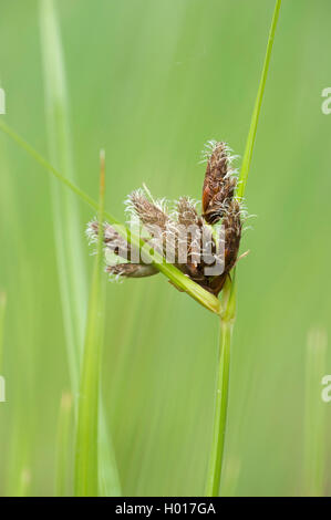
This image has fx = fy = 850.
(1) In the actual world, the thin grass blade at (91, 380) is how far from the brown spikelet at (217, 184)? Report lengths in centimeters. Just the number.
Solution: 4.9
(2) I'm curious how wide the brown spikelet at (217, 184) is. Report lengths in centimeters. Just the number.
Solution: 0.6
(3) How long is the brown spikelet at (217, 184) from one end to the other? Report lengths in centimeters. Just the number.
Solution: 1.7
